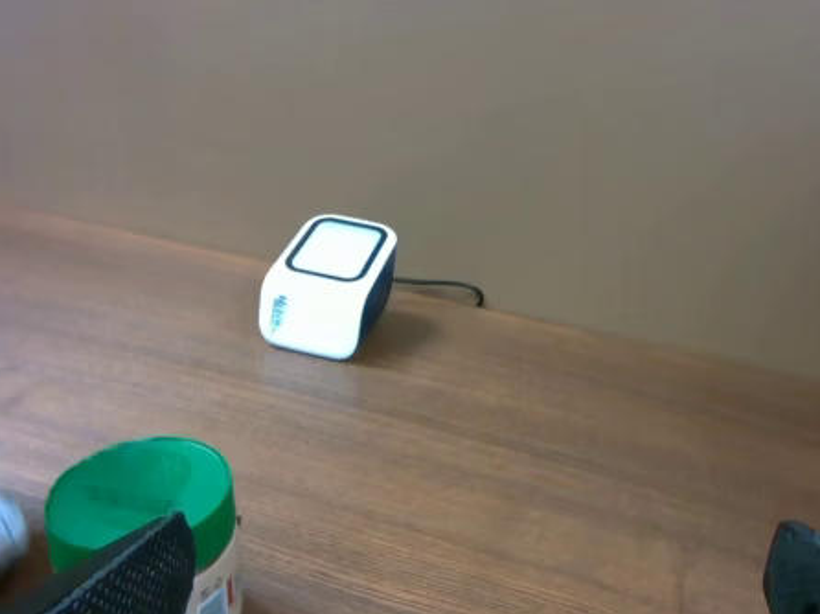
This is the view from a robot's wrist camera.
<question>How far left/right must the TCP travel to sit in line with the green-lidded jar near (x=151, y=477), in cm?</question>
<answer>13.1 centimetres to the left.</answer>
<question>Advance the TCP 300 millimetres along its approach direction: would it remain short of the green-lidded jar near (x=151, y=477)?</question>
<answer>No.</answer>
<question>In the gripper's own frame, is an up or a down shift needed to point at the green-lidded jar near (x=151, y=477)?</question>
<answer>Down.</answer>
